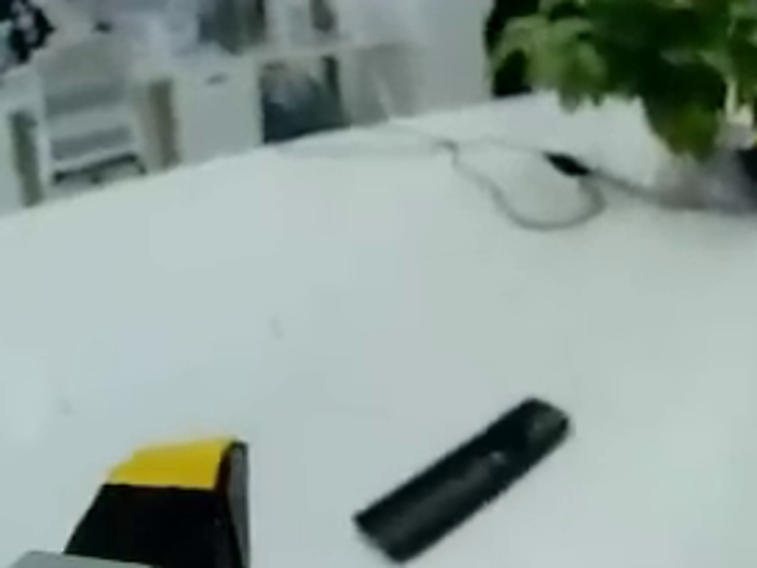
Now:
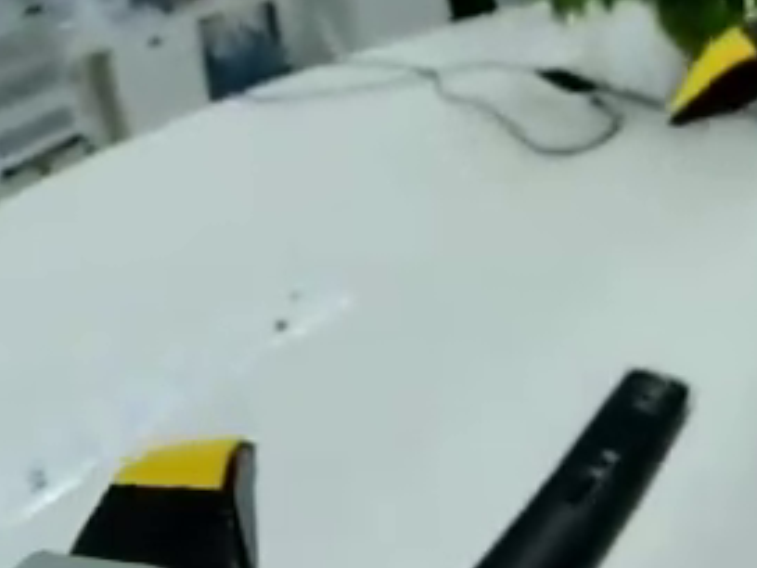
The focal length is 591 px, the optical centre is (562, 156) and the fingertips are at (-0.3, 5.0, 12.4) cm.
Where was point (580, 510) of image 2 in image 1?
[459, 486]
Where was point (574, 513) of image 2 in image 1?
[459, 488]
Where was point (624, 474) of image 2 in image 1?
[502, 469]
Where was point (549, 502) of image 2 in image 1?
[441, 475]
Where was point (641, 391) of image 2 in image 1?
[539, 417]
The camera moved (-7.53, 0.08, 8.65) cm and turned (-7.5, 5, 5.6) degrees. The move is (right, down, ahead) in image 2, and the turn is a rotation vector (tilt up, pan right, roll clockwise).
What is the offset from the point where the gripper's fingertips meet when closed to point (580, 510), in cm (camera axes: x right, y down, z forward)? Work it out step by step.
Match in image 1: (459, 486)
Lens distortion: too large to triangulate
Depth by eye ≈ 21.7 cm
Right of the camera ≈ 0.8 cm
Down from the camera ≈ 14.9 cm
From the fingertips = (right, down, depth) - fingertips = (0.8, 14.9, 21.7) - (-0.3, 5.0, 12.4) = (1.1, 9.9, 9.3) cm
Between the fingers? no
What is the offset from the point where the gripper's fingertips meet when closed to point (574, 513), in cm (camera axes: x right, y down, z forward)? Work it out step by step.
Match in image 1: (459, 488)
Lens distortion: too large to triangulate
Depth by eye ≈ 21.6 cm
Right of the camera ≈ 0.5 cm
Down from the camera ≈ 15.0 cm
From the fingertips = (right, down, depth) - fingertips = (0.5, 15.0, 21.6) - (-0.3, 5.0, 12.4) = (0.8, 10.0, 9.2) cm
Between the fingers? no
